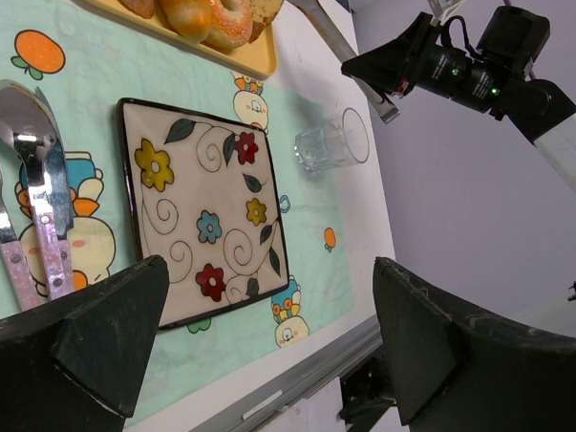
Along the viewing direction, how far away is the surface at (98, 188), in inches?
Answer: Relative to the camera, the surface at (98, 188) sits at a depth of 12.4 inches.
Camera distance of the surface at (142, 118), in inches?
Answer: The surface at (142, 118) sits 13.7 inches from the camera.
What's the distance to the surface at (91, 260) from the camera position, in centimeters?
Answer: Along the camera's viewing axis, the surface at (91, 260) is 30.0 centimeters out.
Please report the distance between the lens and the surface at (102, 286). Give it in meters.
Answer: The camera sees the surface at (102, 286) at a depth of 0.105 meters.
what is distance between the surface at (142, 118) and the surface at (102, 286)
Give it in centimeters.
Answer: Between the surface at (142, 118) and the surface at (102, 286), the distance is 27.9 centimeters.
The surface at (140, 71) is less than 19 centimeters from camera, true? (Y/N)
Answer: N
